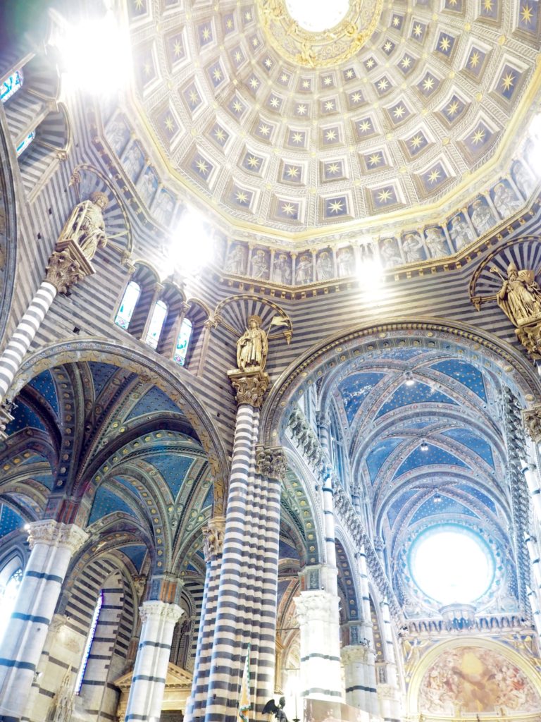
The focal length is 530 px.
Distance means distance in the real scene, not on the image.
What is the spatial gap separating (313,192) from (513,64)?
8.03m

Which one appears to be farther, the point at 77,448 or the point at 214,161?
the point at 214,161

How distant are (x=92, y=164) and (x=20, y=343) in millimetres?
6501

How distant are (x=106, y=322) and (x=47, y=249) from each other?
2.32 m

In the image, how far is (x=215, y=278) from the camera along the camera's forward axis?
1822 cm

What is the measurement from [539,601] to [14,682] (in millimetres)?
20354

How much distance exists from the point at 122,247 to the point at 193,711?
39.2 ft

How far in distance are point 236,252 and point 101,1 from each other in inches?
328

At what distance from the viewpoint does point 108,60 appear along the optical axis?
15820 millimetres

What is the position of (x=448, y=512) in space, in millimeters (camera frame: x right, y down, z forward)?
(10562, 8972, 31594)

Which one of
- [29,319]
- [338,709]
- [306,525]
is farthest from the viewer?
[306,525]

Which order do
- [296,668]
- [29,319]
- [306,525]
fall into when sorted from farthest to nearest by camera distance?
[296,668]
[306,525]
[29,319]

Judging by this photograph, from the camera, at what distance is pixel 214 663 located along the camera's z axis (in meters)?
11.0

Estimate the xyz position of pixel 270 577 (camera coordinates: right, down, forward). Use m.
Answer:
(-0.01, 5.11, 12.59)

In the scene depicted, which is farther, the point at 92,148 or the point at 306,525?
the point at 306,525

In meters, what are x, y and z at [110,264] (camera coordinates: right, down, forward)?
(-4.58, -2.75, 15.22)

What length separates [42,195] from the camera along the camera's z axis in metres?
12.8

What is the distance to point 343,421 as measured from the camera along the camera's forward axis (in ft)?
80.9

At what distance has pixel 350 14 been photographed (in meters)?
21.4

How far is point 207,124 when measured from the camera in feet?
67.2

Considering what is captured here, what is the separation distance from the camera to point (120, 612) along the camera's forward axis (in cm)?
2422

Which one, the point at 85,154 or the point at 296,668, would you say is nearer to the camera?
the point at 85,154

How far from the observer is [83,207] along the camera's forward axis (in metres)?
14.2
